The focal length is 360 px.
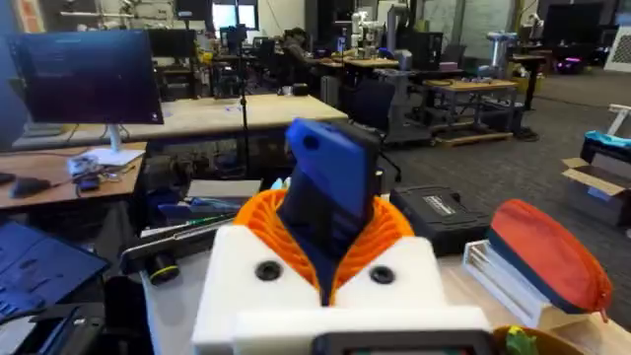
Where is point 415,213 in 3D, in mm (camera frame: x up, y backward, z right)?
(-93, -810, 215)

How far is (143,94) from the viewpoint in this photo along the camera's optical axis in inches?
55.28

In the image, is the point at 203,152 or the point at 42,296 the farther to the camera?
the point at 203,152

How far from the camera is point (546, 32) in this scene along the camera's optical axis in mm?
5764

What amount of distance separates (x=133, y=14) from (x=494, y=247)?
15.884 ft

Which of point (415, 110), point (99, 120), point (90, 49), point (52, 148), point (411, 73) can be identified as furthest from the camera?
point (415, 110)

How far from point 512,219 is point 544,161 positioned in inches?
152.89

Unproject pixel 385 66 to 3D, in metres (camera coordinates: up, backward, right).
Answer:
(1.266, -4.314, 0.792)

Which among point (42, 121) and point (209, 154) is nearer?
point (42, 121)

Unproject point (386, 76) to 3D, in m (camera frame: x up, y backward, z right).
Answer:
(1.116, -4.193, 0.781)

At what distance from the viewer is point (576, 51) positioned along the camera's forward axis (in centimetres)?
590.9

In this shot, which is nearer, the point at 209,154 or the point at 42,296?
the point at 42,296

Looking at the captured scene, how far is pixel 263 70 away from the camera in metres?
4.749

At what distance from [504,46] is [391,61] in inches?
56.12

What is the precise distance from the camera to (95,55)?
1338 millimetres

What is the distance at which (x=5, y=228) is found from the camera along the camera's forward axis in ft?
2.560

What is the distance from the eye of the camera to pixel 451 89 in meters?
4.167

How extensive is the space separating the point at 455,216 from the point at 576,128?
18.140 feet

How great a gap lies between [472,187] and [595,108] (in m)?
4.353

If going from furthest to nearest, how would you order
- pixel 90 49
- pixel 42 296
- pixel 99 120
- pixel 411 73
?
1. pixel 411 73
2. pixel 99 120
3. pixel 90 49
4. pixel 42 296

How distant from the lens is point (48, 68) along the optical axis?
136.4 cm

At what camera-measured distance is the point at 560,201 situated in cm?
305.1

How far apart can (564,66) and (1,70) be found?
7.221m
